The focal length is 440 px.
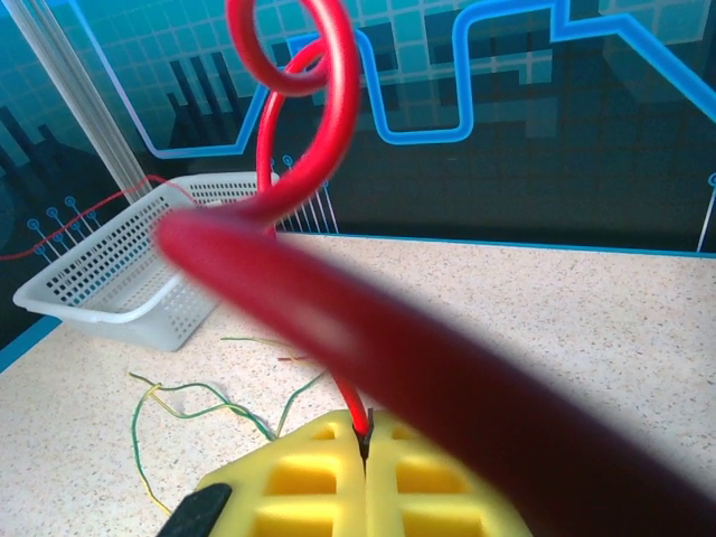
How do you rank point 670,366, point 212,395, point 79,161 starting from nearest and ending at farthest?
1. point 670,366
2. point 212,395
3. point 79,161

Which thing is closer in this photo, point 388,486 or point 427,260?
point 388,486

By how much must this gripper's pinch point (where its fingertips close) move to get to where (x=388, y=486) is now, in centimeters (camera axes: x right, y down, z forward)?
(0.3, -0.4, -3.1)

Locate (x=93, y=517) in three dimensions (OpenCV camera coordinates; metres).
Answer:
(-0.257, 0.236, 0.419)

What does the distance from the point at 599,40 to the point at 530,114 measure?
9.6cm

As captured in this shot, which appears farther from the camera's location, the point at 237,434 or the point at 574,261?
the point at 574,261

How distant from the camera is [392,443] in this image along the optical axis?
0.248 ft

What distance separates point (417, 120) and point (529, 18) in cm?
16.8

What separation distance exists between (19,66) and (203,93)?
30.3 cm

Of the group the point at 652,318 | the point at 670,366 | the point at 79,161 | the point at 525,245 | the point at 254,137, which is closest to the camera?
the point at 670,366

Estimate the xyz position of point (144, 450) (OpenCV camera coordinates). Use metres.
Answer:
(-0.232, 0.191, 0.469)

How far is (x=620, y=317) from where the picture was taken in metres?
0.460

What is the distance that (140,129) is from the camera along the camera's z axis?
78.9cm

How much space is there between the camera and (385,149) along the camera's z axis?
61.2cm

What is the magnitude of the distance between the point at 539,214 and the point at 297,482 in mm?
575

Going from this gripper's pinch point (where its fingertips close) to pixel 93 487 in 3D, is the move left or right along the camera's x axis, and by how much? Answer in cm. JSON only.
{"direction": "left", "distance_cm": 27.6}

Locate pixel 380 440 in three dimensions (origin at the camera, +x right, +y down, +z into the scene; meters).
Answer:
(0.004, 0.029, 0.076)

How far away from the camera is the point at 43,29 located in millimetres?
696

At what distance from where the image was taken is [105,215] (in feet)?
2.749

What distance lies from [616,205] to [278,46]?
47.9 cm

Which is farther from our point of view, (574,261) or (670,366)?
(574,261)

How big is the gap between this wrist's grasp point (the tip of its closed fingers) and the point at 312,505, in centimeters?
3.5

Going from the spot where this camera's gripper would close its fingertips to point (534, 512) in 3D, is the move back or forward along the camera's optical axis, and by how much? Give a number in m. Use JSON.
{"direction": "back", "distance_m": 0.036}

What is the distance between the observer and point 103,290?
690mm

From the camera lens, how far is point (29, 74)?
0.707 metres

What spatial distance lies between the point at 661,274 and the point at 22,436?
30.61 inches

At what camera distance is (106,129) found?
2.625 ft
